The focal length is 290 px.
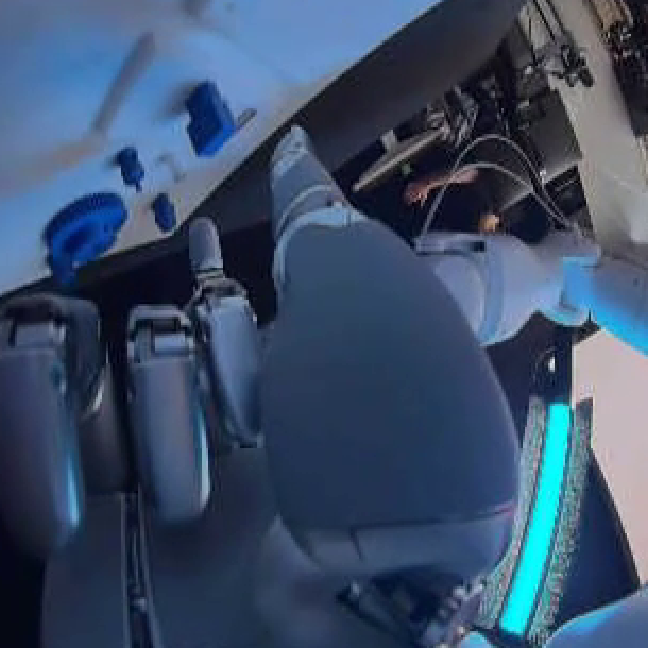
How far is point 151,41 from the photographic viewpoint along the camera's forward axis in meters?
0.073

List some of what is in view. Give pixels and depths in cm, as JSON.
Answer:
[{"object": "blue block", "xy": [211, 115], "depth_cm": 11.8}, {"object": "gear", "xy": [86, 224], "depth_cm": 13.9}]

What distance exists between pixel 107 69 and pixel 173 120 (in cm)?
5.3

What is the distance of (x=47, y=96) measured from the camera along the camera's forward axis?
0.058 meters

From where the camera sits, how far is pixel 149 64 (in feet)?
0.262

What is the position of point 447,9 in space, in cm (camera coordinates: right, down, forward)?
(11.9, -21.4, 17.9)

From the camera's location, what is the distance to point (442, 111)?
1.365 meters

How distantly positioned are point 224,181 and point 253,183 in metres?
0.084

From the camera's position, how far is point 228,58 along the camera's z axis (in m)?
0.108

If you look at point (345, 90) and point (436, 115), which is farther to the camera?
point (436, 115)

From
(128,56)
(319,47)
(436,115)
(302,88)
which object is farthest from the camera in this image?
(436,115)

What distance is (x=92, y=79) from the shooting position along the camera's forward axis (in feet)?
0.228

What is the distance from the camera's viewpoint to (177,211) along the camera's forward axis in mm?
267

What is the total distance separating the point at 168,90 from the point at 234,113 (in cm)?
6.0

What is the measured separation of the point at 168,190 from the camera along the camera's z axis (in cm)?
20.9

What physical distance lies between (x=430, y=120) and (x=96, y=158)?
172.6 centimetres

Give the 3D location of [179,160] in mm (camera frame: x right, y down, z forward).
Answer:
(-104, -94, 176)

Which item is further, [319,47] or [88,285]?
[88,285]
